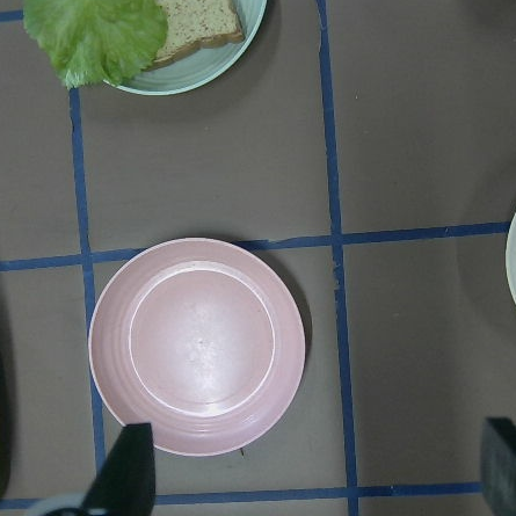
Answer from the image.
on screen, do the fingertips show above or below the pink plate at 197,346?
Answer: In the camera image, the fingertips are below the pink plate at 197,346.
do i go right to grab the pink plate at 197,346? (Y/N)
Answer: N.
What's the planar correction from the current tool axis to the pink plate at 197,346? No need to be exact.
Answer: Go 9 cm left and 8 cm down.
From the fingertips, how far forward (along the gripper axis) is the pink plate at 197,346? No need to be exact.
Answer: I'd say 35 cm.
